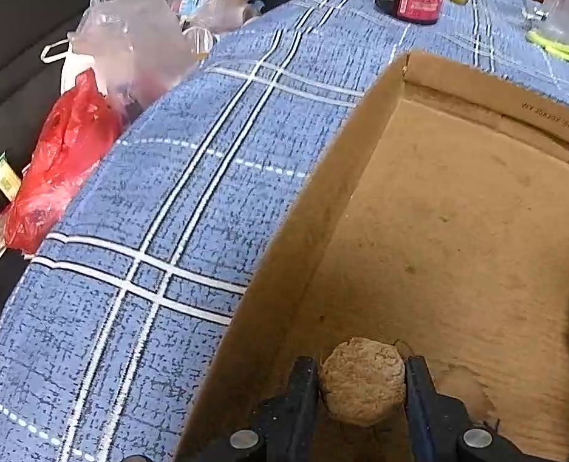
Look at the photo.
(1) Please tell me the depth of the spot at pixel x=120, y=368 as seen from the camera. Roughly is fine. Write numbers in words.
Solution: one hundred twenty-nine millimetres
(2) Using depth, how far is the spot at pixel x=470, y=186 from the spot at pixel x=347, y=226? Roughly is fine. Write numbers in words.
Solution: seventy-five millimetres
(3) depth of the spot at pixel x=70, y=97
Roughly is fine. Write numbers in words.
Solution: four hundred eighty-eight millimetres
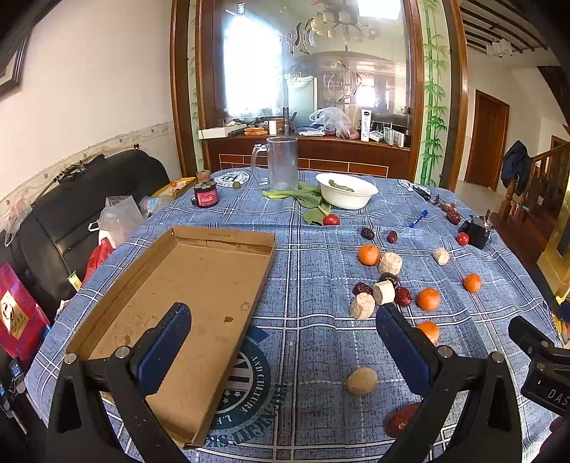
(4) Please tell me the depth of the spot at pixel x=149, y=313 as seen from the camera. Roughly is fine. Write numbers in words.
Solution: two hundred forty-five millimetres
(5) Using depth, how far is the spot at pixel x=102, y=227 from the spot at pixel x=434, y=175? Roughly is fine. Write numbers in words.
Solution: one thousand six hundred thirty-six millimetres
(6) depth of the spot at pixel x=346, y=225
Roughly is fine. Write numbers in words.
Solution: four hundred one millimetres
